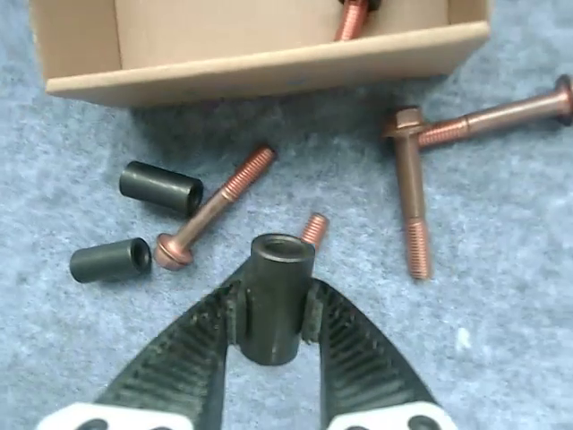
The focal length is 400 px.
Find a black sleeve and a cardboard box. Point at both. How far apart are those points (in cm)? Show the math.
Black sleeve: at (273, 291), depth ≈ 11.1 cm
Cardboard box: at (268, 66), depth ≈ 13.3 cm
Offset across the image ≈ 7.0 cm
Depth offset = 13.3 - 11.1 = 2.2 cm
Total distance = sqrt(offset across the image^2 + depth offset^2) = sqrt(7.0^2 + 2.2^2) = 7.3 cm
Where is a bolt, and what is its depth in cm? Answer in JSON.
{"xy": [350, 17], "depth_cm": 16.1}
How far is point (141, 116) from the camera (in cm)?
19.8
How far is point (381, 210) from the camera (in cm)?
18.3
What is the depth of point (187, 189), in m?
0.183
